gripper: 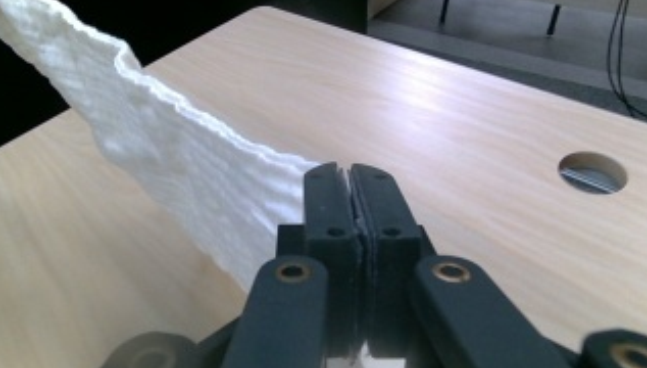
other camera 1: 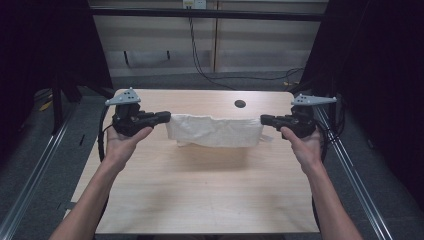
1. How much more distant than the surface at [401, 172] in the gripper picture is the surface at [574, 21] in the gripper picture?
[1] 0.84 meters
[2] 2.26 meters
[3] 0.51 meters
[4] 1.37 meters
4
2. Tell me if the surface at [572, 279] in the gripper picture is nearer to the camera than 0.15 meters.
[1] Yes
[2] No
2
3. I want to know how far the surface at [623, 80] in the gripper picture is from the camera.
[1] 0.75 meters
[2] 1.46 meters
2
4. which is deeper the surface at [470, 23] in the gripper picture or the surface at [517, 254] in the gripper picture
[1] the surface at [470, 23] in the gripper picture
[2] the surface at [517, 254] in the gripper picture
1
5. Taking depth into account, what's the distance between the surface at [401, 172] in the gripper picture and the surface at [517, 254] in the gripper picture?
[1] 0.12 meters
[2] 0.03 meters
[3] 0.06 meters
1
